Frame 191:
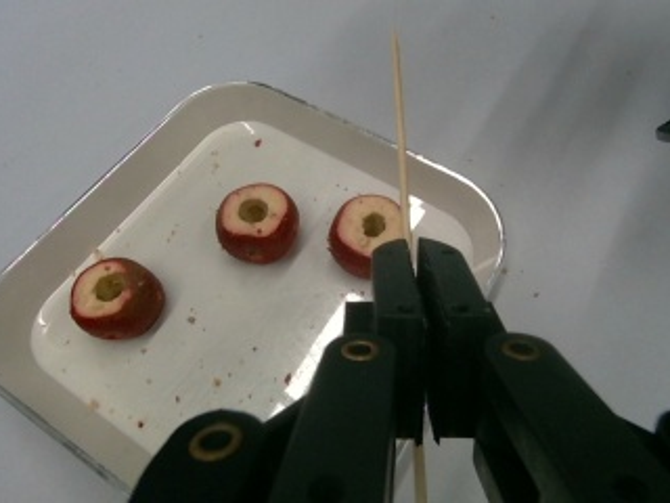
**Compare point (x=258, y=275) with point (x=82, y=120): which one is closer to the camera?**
point (x=258, y=275)

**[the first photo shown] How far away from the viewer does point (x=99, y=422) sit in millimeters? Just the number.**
158

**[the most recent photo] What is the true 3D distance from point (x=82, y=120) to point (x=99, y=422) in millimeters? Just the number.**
145

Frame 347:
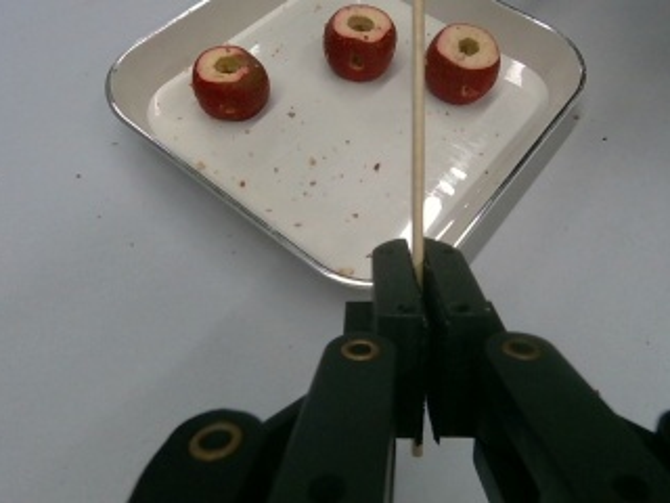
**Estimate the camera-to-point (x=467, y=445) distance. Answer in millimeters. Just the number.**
130

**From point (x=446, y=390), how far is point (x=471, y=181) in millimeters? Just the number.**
118

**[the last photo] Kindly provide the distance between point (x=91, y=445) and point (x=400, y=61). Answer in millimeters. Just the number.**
185

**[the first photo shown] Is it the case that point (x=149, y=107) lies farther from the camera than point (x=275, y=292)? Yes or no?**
yes

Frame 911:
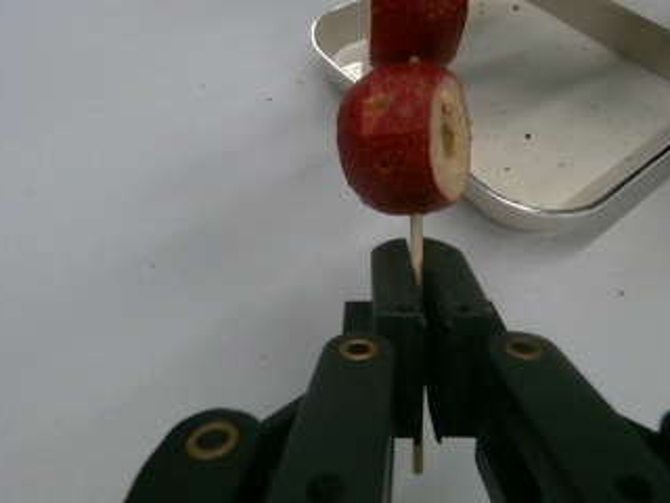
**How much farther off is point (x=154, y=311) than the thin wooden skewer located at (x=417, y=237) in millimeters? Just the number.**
58

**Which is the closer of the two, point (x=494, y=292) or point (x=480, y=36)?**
point (x=494, y=292)

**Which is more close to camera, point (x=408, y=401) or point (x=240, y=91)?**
point (x=408, y=401)

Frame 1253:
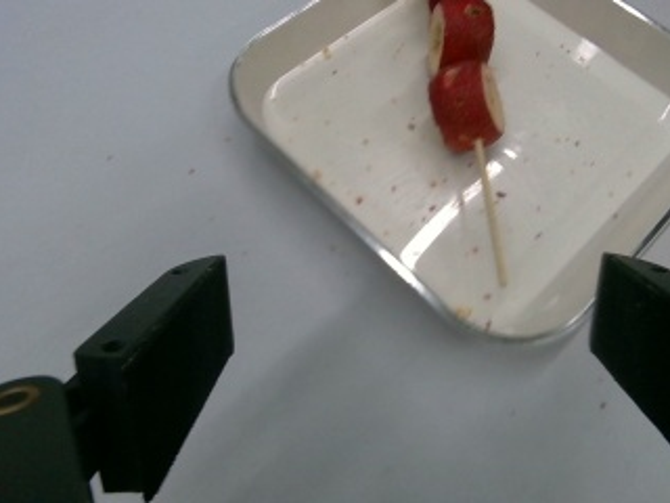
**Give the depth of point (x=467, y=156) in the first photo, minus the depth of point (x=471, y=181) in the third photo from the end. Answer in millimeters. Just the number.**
33

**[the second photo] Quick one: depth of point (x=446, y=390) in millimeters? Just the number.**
70

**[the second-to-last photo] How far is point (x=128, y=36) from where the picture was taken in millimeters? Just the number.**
234

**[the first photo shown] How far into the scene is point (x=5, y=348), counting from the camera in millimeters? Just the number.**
164

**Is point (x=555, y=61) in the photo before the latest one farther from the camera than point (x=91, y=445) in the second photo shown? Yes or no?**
yes

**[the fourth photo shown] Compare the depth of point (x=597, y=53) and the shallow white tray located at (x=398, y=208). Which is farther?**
point (x=597, y=53)

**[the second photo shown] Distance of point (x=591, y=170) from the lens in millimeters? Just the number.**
176

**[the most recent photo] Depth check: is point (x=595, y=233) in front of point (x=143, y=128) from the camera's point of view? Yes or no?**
yes

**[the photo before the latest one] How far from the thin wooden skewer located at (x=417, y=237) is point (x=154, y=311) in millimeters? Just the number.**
96

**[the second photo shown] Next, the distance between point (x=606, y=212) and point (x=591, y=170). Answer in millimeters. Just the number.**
20

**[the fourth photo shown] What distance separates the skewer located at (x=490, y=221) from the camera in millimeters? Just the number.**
158

